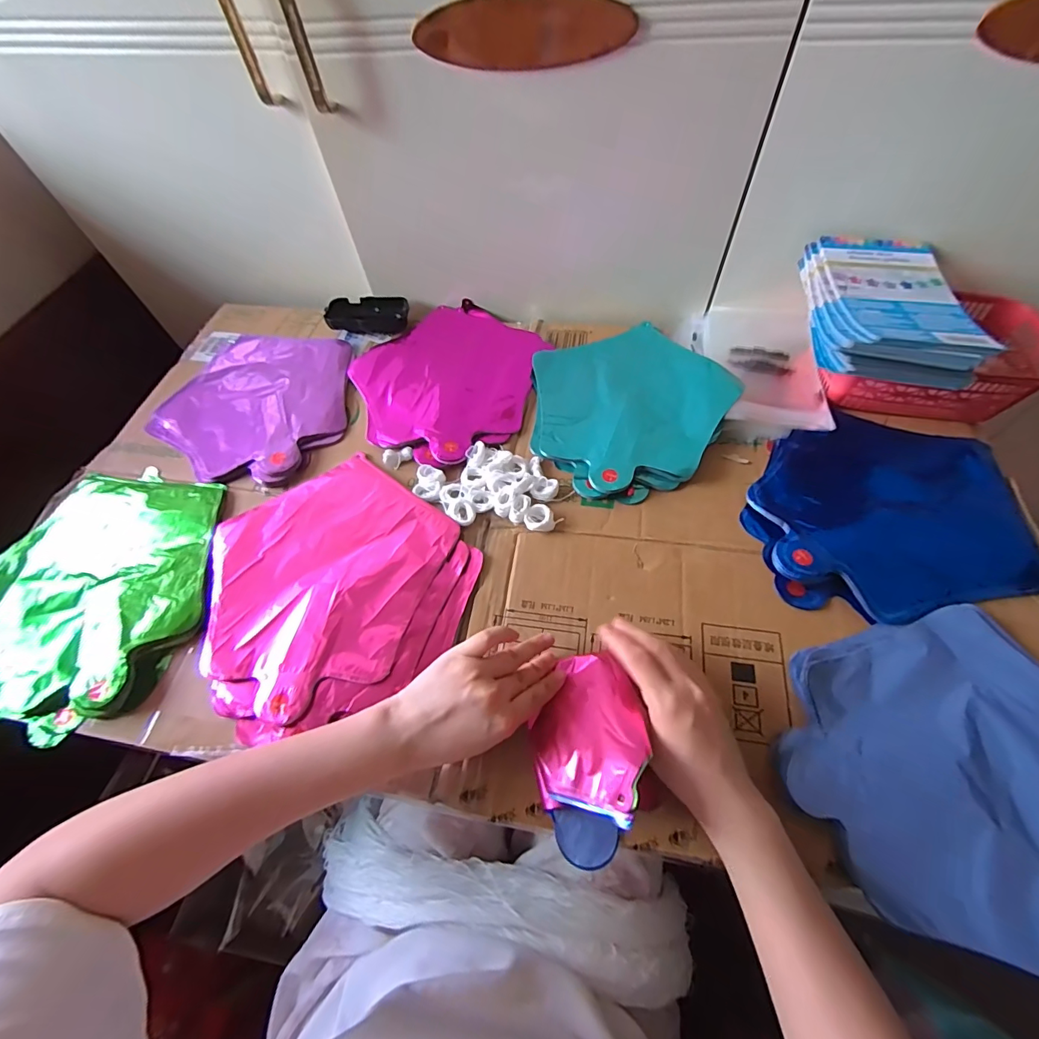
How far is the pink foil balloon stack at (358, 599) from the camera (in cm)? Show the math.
Edge pixels: (208, 688), (481, 551)
Real size ≈ 28.3 cm
Apparent size = √((481 - 208)² + (688 - 551)²) = 305 px
Focal length ≈ 460 px
Depth = focal length · real size / apparent size = 460 · 28.3 / 305 = 42.7 cm
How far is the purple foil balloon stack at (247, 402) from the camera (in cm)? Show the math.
Edge pixels: (145, 426), (347, 426)
Real size ≈ 24.1 cm
Apparent size = 347 - 145 = 202 px
Depth = focal length · real size / apparent size = 460 · 24.1 / 202 = 54.9 cm
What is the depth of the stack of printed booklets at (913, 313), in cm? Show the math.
Edge pixels: (808, 320), (1004, 347)
Real size ≈ 19.3 cm
Apparent size = √((1004 - 808)² + (347 - 320)²) = 198 px
Depth = focal length · real size / apparent size = 460 · 19.3 / 198 = 44.8 cm
